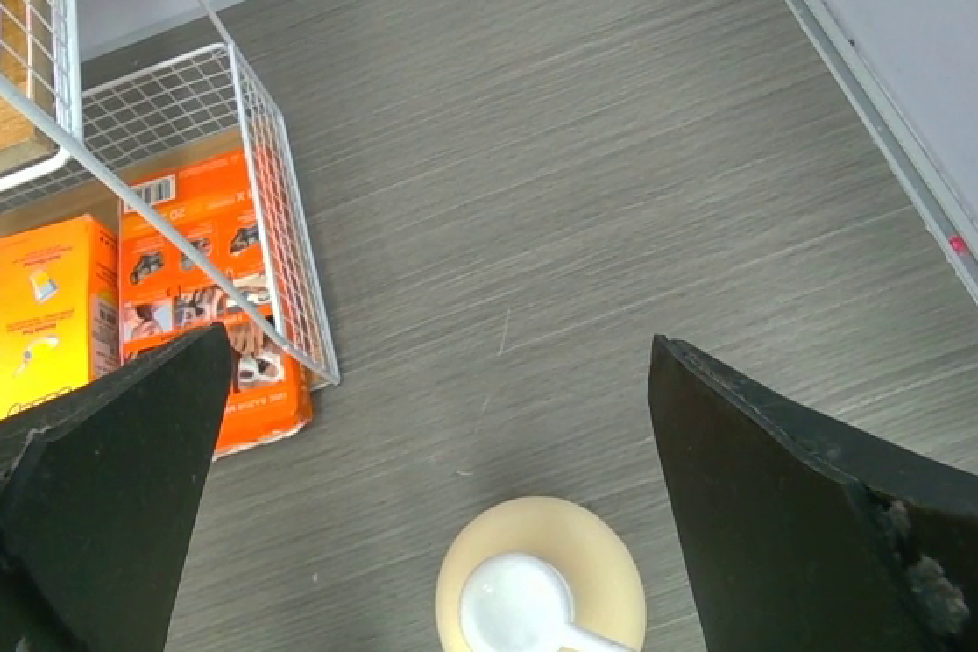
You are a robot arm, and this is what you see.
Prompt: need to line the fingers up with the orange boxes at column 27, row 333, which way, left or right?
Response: Left

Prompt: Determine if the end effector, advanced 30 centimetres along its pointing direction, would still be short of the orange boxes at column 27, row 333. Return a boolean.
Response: False

